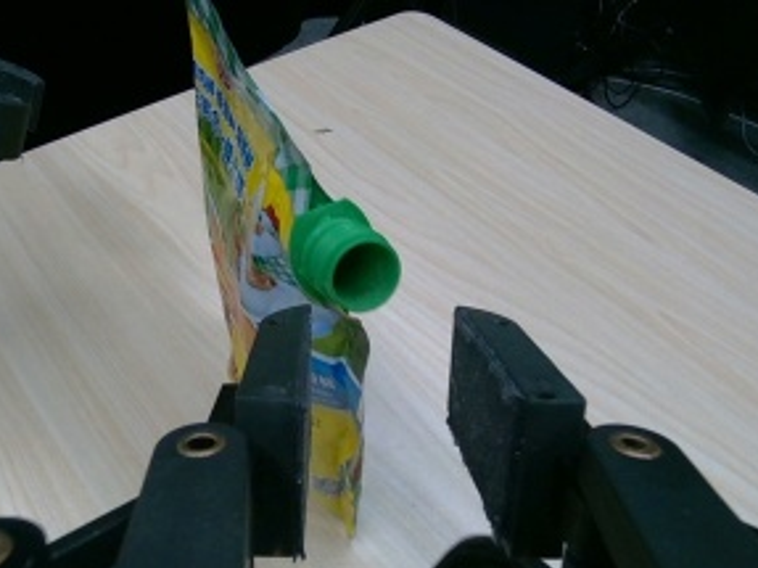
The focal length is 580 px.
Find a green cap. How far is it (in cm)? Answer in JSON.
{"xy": [339, 231], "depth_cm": 12.0}
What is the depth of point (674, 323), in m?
0.35
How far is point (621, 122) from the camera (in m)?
0.48
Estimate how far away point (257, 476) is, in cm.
7.5
